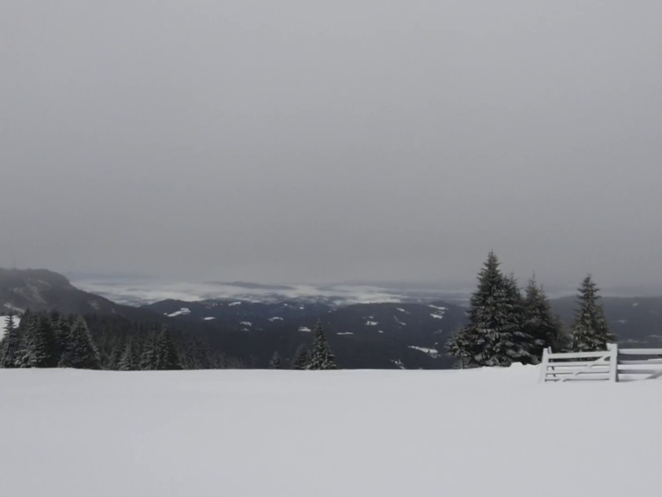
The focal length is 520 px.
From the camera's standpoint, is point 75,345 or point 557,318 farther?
point 75,345

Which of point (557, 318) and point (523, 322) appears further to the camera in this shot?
point (557, 318)

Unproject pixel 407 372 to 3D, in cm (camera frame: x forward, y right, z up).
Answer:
(3414, 496, -809)

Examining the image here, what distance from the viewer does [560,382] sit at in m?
19.9

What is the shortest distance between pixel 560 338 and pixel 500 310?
14.4 meters

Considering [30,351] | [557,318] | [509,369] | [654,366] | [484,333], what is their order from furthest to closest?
[30,351], [557,318], [484,333], [509,369], [654,366]

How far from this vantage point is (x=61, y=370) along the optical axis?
3948 cm

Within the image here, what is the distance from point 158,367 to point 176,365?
269 centimetres

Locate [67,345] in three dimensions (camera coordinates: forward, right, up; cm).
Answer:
(7249, -3805, -1394)

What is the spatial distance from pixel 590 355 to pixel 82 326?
7233 cm

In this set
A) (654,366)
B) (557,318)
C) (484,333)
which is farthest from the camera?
(557,318)

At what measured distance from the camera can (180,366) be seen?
3025 inches

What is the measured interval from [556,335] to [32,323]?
222 feet

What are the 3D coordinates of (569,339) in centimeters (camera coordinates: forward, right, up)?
(5682, 2554, -977)

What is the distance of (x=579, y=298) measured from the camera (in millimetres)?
51862

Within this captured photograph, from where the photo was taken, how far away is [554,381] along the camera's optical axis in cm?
2079

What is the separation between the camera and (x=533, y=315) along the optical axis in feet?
168

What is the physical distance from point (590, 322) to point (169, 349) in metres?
55.5

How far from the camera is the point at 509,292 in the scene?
47028 millimetres

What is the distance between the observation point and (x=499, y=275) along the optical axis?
46.7 meters

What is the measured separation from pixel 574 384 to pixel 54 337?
72.6m

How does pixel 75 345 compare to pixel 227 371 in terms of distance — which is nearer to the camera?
pixel 227 371

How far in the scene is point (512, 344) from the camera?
44078 millimetres
